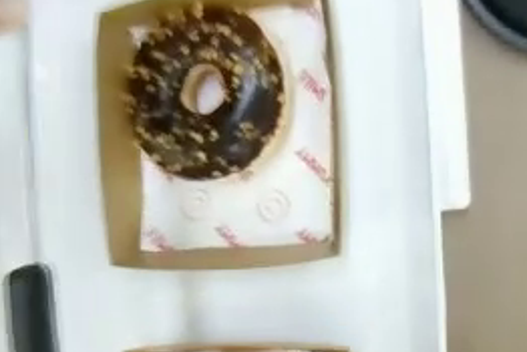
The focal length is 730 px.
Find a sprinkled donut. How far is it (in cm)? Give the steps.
Pixel: (204, 41)
Endpoints: (206, 5), (206, 180)
Apparent span = 180 - 5 = 175 px
True span ≈ 9.4 cm
Distance = focal length · true span / apparent span = 730 · 9.4 / 175 = 39.2 cm
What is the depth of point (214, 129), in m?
0.366
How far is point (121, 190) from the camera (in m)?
0.401
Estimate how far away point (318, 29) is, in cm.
38.4
